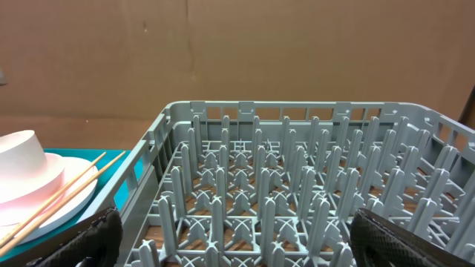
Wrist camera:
How far is the cup at (18, 148) from the end effector fingertips, in inches? 12.9 inches
